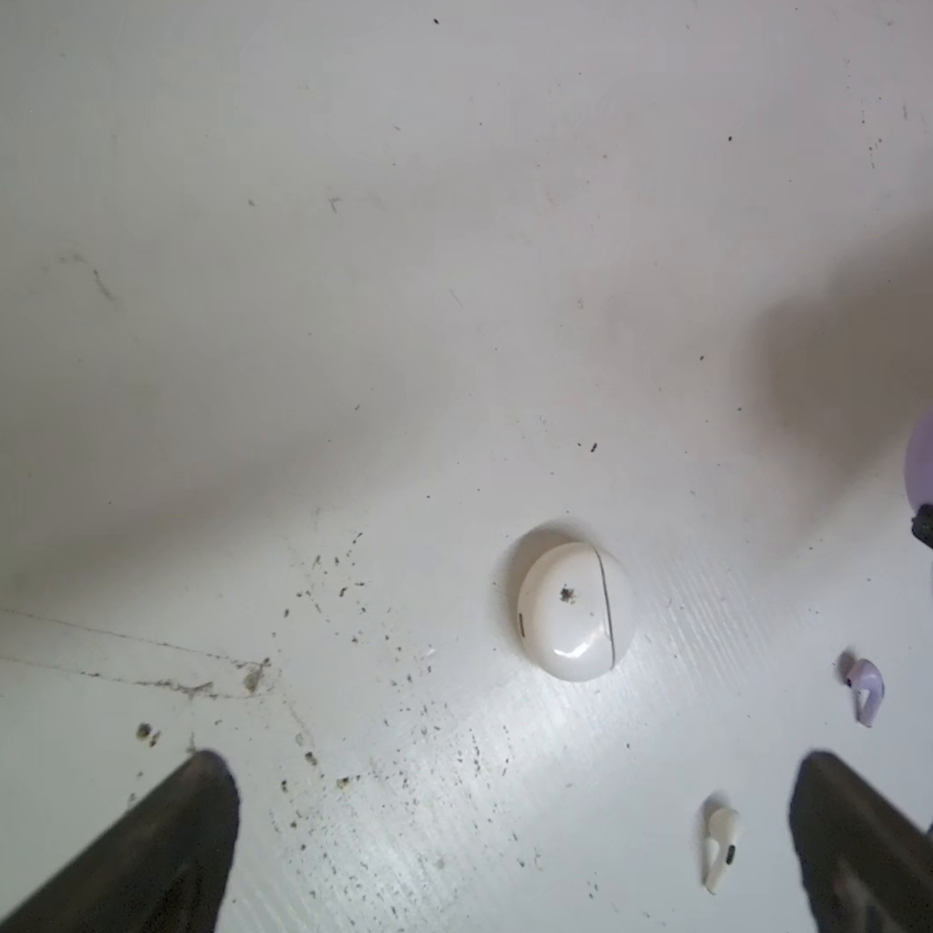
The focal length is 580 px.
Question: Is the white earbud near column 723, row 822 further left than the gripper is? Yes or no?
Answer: no

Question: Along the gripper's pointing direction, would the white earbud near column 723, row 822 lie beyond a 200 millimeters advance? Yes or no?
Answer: no

